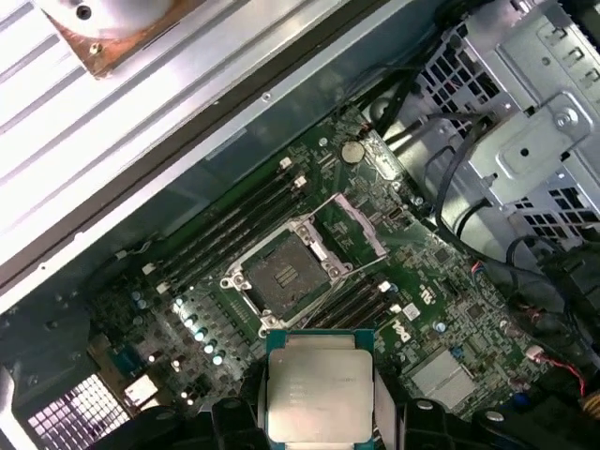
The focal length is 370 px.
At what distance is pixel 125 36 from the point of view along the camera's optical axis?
34.1cm

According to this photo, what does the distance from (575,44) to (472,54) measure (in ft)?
0.223

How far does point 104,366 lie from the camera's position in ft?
0.992

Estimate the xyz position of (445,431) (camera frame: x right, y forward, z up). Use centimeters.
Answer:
(3.9, 9.8, -5.4)

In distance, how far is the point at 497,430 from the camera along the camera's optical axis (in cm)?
9.9

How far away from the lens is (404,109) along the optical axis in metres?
0.355

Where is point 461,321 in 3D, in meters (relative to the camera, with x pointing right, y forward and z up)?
(0.147, 0.334, -0.082)

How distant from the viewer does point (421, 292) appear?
0.334 meters

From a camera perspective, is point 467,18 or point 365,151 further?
point 365,151

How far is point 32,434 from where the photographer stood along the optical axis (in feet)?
0.655

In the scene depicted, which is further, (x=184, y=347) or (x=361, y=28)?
(x=184, y=347)

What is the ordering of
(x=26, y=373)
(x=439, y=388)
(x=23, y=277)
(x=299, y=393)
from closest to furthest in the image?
(x=299, y=393) < (x=23, y=277) < (x=26, y=373) < (x=439, y=388)

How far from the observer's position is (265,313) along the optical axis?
329 millimetres

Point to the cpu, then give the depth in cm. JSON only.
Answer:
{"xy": [318, 384], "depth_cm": 15.0}

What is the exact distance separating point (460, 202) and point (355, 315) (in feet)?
0.481

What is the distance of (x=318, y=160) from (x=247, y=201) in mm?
73

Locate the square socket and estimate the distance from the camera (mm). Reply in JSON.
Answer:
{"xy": [282, 276], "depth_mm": 330}

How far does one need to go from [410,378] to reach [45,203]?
37.3cm

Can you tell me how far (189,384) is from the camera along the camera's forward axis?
0.327 meters
